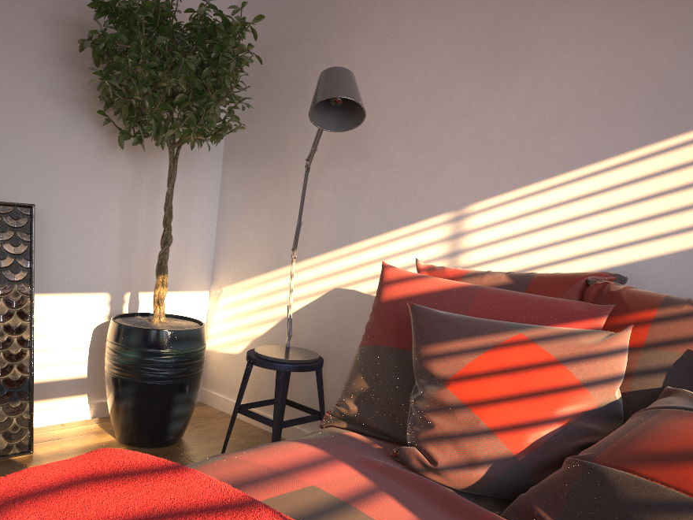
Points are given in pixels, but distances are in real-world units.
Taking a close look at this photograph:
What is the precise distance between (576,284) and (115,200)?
214 centimetres

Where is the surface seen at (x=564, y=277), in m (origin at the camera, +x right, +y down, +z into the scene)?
(0.70, 0.06, 2.25)

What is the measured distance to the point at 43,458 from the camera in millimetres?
2790

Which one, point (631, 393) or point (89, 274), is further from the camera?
point (89, 274)

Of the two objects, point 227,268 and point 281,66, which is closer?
point 281,66

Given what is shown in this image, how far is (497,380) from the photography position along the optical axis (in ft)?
5.73

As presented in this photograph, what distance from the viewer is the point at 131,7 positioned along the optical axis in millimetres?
2662

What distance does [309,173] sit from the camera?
3303mm

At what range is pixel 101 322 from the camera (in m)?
3.32

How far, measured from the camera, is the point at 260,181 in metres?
3.53

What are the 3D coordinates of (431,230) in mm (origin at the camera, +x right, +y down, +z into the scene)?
(346, -119, 2840)

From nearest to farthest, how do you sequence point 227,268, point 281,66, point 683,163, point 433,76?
point 683,163 < point 433,76 < point 281,66 < point 227,268

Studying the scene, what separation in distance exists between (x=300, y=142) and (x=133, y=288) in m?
1.09

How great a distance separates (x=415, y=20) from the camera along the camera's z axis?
9.58 feet

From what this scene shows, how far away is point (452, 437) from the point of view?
5.47ft

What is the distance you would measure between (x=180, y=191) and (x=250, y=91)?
619 millimetres

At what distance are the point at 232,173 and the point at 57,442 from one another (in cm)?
157

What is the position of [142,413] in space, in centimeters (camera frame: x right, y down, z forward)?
(-88, 66, 296)

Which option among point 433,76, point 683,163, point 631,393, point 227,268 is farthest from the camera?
point 227,268

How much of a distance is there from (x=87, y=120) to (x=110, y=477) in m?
2.22

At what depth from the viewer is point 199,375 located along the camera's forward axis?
10.2ft

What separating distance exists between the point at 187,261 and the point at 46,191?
834mm

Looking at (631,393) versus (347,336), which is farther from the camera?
(347,336)
